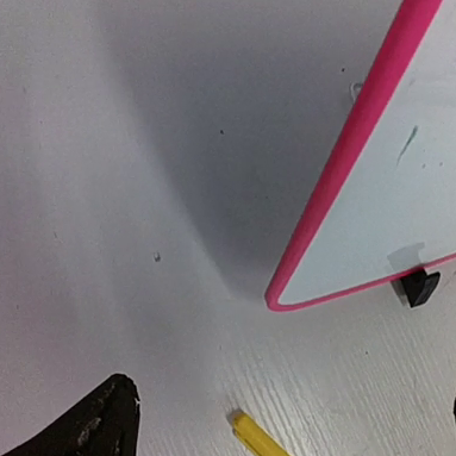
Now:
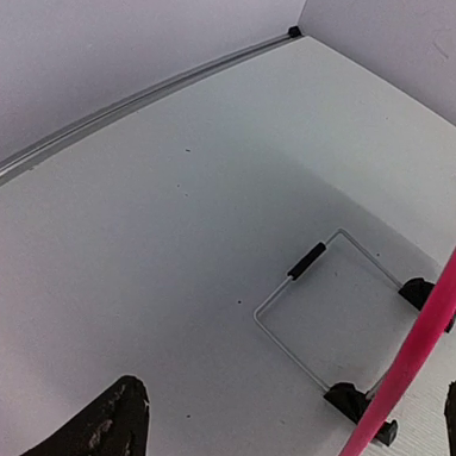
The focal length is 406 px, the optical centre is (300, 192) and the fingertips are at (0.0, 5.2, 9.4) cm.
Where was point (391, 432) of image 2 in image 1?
[424, 288]
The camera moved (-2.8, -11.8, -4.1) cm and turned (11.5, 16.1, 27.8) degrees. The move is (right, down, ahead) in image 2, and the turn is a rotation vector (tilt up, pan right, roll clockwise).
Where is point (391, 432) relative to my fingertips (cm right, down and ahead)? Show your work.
Same point in image 1: (424, 288)
Lens distortion: too large to triangulate
Estimated depth ≈ 29.9 cm
Right of the camera ≈ 7.7 cm
Down from the camera ≈ 20.5 cm
From the fingertips = (right, down, depth) - fingertips = (7.7, 20.5, 29.9) - (0.0, 5.2, 9.4) = (7.7, 15.3, 20.5) cm
Is that point where the fingertips would close? no
